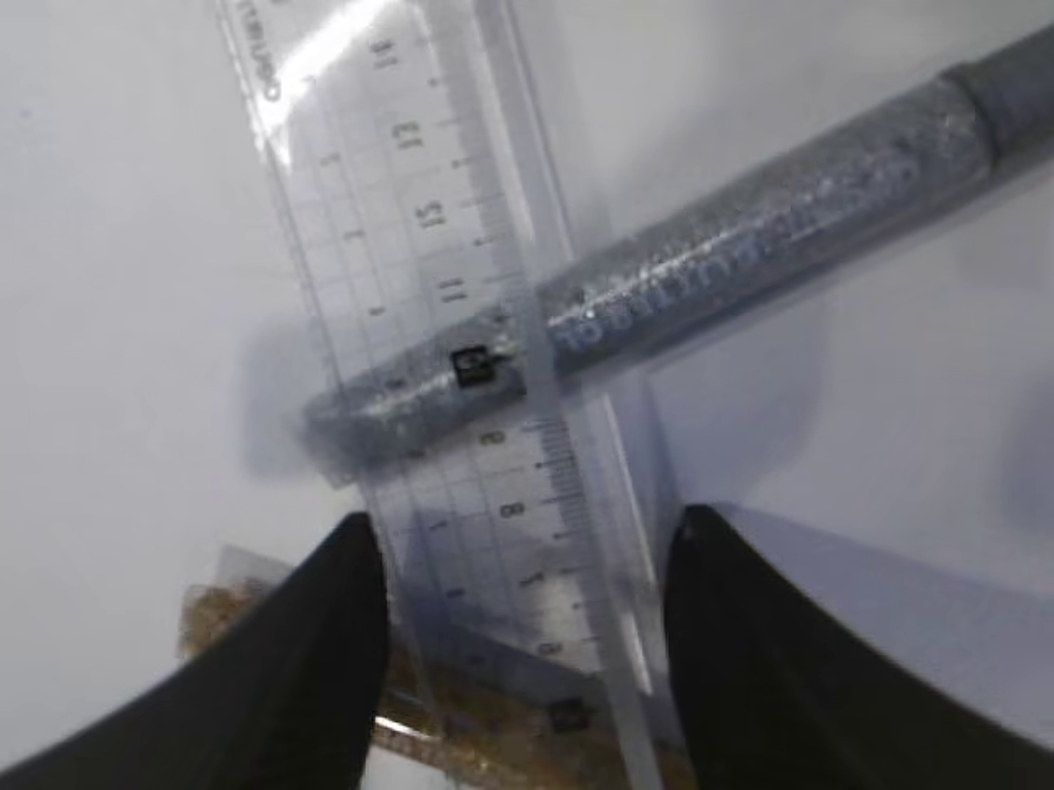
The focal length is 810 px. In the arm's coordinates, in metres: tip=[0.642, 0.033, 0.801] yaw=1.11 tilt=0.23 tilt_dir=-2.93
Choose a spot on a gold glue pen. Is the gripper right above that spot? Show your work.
Gold glue pen: pixel (414, 710)
Spot straight below the gripper: (523, 534)
Error right in the picture ≈ -0.016 m
Error up in the picture ≈ -0.025 m
Picture right, in the arm's axes = (cos(yaw), sin(yaw)) = (cos(1.11), sin(1.11)) = (0.445, 0.896)
Picture up, in the arm's axes = (-sin(yaw), cos(yaw)) = (-0.896, 0.445)
Move = error right × picture right + error up × picture up = -0.016 × (0.445, 0.896) + (-0.025) × (-0.896, 0.445) = (0.015, -0.025) m
Goal = tip + move = (0.642, 0.033) + (0.015, -0.025) = (0.657, 0.008) m
Distance to move = √(0.015² + (-0.025)²) = 0.029 m
Lined up (within 0.02 m)? 0.029 ≥ 0.02, so no
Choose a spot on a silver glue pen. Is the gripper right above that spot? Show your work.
Silver glue pen: pixel (741, 231)
Spot straight below the gripper: (523, 534)
Error right in the picture ≈ 0.027 m
Error up in the picture ≈ 0.046 m
Picture right, in the arm's axes = (cos(yaw), sin(yaw)) = (cos(1.11), sin(1.11)) = (0.445, 0.896)
Picture up, in the arm's axes = (-sin(yaw), cos(yaw)) = (-0.896, 0.445)
Move = error right × picture right + error up × picture up = 0.027 × (0.445, 0.896) + 0.046 × (-0.896, 0.445) = (-0.029, 0.045) m
Goal = tip + move = (0.642, 0.033) + (-0.029, 0.045) = (0.613, 0.078) m
Distance to move = √((-0.029)² + 0.045²) = 0.054 m
Lined up (within 0.02 m)? 0.054 ≥ 0.02, so no
